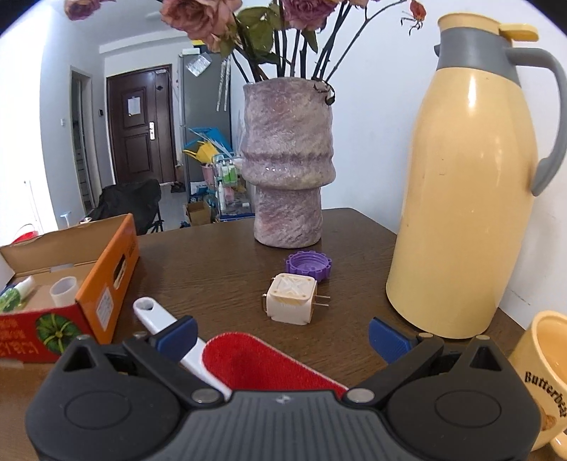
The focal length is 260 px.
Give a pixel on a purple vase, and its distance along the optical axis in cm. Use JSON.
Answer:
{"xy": [289, 163], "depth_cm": 32.2}

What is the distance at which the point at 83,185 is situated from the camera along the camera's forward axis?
8.920 ft

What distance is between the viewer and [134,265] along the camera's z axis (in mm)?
344

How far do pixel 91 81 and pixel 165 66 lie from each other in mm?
1301

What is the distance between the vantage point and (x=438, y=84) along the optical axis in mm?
167

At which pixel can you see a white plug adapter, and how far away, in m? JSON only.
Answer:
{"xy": [291, 300], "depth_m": 0.240}

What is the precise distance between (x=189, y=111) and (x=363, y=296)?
9.351 ft

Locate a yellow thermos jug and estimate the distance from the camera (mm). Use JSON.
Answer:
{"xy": [468, 199], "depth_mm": 168}

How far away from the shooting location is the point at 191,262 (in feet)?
1.187

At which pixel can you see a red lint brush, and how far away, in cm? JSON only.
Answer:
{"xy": [255, 362], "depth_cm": 17.8}

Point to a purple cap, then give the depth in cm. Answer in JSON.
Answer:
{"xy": [309, 264], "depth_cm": 32.3}

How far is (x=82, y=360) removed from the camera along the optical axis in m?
0.065

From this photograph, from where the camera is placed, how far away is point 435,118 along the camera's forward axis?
17.5 cm

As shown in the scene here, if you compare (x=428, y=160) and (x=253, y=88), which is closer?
(x=428, y=160)

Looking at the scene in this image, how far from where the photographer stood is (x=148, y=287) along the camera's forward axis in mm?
305

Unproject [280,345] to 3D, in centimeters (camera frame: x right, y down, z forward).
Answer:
(-0.4, 8.1, 22.9)

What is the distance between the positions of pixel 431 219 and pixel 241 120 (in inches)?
86.35

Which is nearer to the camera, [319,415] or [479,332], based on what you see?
[319,415]

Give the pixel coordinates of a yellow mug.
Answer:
[546, 376]

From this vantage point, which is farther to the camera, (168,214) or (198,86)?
(168,214)

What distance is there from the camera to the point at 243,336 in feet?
0.658

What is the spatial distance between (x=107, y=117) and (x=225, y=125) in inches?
103.10

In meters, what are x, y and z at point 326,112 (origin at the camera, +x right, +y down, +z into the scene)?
(0.054, -0.189, 0.309)
